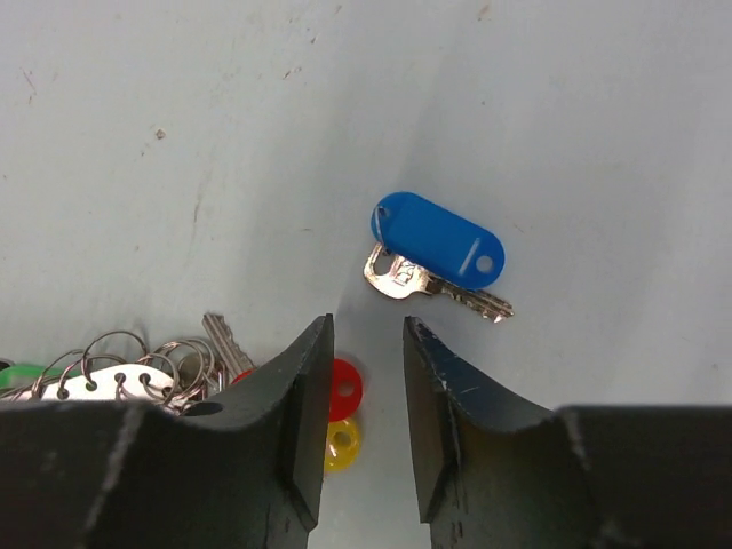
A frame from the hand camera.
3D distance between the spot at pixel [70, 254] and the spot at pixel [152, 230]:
3.9 cm
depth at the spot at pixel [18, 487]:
3.1 cm
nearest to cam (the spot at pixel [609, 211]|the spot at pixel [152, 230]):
the spot at pixel [609, 211]
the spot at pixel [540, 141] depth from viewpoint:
15.5 cm
